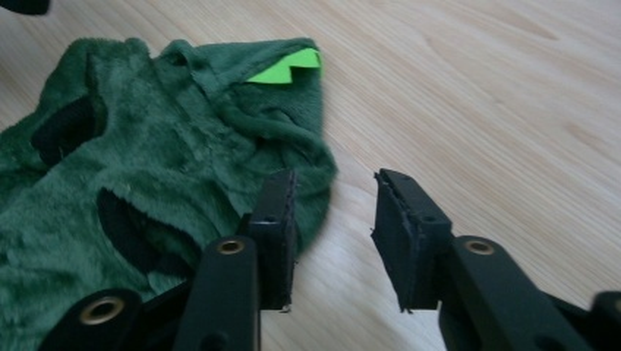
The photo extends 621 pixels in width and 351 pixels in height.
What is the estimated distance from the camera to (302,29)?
0.669ft

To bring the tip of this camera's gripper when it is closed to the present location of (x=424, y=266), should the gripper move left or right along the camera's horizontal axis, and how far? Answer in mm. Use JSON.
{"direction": "right", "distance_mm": 18}

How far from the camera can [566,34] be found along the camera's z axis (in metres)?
0.188

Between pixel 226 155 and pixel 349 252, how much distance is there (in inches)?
2.83

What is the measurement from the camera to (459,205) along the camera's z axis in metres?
0.146

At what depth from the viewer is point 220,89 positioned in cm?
16.6

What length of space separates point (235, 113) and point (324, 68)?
0.063 meters

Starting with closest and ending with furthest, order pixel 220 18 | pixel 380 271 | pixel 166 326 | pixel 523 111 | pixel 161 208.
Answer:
pixel 166 326
pixel 161 208
pixel 380 271
pixel 523 111
pixel 220 18

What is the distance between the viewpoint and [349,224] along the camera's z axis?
5.75 inches

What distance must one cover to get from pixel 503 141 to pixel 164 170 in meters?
0.161

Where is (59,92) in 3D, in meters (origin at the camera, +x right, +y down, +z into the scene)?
(-0.128, -0.042, 0.161)

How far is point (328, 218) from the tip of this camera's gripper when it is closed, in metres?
0.038

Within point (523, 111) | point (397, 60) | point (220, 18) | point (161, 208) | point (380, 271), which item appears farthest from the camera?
point (220, 18)

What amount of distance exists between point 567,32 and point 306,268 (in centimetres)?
20.6

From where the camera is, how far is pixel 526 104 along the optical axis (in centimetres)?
16.8

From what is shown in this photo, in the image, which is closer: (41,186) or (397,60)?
(41,186)

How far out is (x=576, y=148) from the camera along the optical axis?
155 mm

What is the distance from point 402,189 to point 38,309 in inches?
4.60

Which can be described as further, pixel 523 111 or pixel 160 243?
pixel 523 111

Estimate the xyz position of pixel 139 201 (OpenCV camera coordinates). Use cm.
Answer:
(-6.1, 0.9, 11.3)

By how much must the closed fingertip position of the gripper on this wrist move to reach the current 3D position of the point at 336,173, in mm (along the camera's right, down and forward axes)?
(4, -7, 42)

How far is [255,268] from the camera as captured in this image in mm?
63

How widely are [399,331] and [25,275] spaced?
13.2cm

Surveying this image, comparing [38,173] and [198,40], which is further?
[198,40]

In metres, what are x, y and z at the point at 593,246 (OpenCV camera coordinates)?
(0.121, 0.030, 0.135)

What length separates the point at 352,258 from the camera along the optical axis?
139 millimetres

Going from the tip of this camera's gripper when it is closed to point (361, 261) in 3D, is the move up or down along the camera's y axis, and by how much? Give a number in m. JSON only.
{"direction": "down", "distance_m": 0.031}
